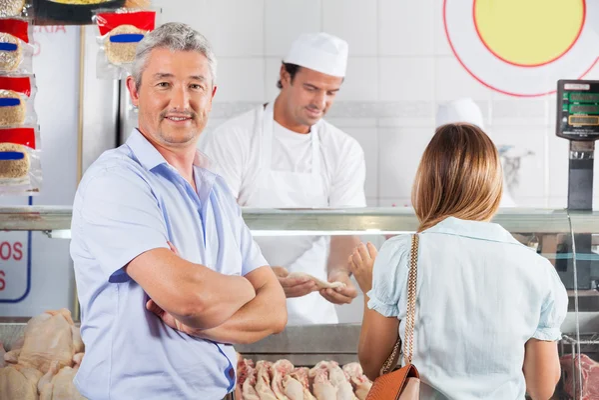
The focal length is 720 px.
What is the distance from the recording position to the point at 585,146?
245 cm

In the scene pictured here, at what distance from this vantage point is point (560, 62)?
4.26 m

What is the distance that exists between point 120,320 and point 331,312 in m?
0.90

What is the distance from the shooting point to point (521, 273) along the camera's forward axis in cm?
170

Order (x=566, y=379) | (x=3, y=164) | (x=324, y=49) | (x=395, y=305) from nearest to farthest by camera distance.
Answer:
(x=395, y=305) < (x=566, y=379) < (x=3, y=164) < (x=324, y=49)

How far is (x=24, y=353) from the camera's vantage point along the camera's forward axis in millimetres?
2338

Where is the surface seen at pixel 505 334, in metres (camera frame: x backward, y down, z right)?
(-1.70, 0.32, 0.49)

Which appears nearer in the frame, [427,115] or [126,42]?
[126,42]

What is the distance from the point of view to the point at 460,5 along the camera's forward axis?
4203 mm

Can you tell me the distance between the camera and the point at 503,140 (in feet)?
13.8

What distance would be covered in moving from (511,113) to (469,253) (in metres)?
2.74

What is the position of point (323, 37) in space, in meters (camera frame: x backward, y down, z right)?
(-3.74, -0.85, 0.13)

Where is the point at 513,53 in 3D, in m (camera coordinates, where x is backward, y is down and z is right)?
(-4.25, -0.87, 1.27)

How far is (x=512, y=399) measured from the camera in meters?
1.72

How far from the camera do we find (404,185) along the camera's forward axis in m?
4.20

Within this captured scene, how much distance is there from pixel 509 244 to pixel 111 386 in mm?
997

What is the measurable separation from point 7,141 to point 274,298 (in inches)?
58.3

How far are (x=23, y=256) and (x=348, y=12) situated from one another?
7.40ft

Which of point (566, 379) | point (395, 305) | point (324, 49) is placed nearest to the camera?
point (395, 305)

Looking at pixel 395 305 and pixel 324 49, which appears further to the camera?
pixel 324 49

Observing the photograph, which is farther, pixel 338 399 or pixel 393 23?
pixel 393 23

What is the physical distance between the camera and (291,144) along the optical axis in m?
3.83

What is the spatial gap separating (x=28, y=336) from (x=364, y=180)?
228cm
